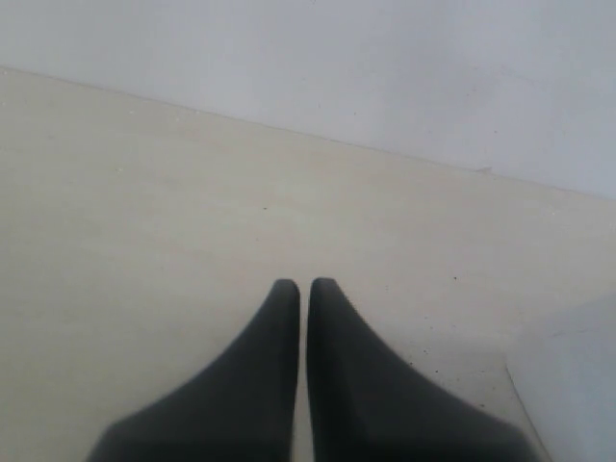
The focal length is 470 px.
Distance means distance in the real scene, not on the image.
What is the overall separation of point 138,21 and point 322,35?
24.4cm

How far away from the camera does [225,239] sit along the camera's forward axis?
44.9 cm

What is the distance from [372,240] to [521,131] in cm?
33.3

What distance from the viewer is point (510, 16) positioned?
0.593 meters

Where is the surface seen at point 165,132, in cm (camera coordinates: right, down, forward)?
(-18.1, -9.9, 60.8)

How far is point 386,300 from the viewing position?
0.423 meters

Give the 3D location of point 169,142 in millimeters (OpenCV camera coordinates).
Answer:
(-168, -82, 586)

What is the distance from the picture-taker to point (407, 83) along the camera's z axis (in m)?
0.656

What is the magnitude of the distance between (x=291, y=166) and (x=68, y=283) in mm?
313

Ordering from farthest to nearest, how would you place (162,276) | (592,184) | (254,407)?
(592,184) → (162,276) → (254,407)

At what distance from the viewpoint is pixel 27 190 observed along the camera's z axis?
1.459ft

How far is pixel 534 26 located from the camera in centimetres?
59.7

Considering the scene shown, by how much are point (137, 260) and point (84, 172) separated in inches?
5.80

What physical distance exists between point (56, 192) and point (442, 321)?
37.4cm

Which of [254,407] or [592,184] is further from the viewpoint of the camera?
[592,184]

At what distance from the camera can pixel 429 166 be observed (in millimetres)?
701

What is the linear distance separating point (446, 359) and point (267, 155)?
347 millimetres

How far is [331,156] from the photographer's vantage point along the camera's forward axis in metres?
0.658

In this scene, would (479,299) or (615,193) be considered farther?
(615,193)

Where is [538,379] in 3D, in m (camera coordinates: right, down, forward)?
(0.168, 0.123, 0.346)

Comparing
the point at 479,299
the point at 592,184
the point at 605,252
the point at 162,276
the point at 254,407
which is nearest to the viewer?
the point at 254,407

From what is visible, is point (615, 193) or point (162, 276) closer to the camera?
point (162, 276)

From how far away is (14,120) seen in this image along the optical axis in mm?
550
